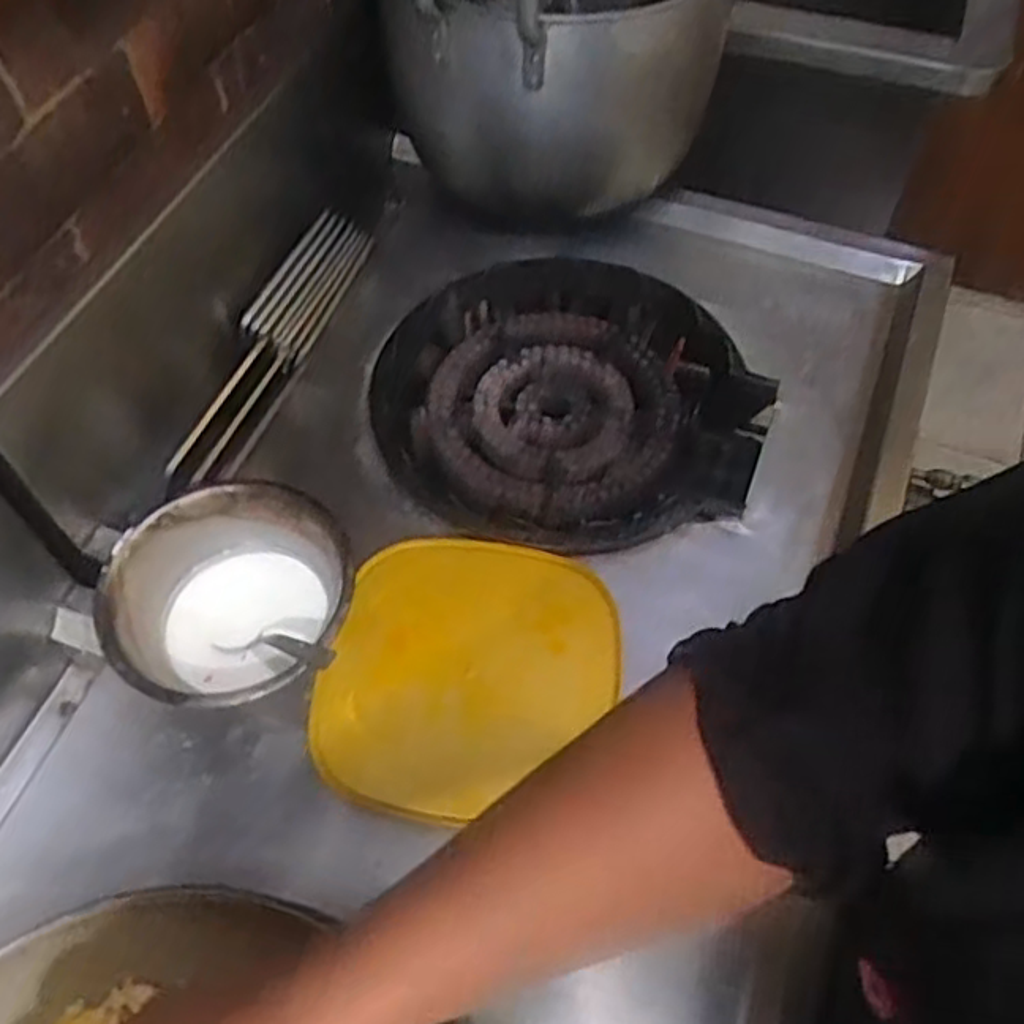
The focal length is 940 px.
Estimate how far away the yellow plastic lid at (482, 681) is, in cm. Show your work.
Opposite edges: (311, 687), (621, 685)
Real size ≈ 22.6 cm
Apparent size = √((621 - 311)² + (687 - 685)²) = 310 px
Distance = focal length · real size / apparent size = 940 · 22.6 / 310 = 68.5 cm
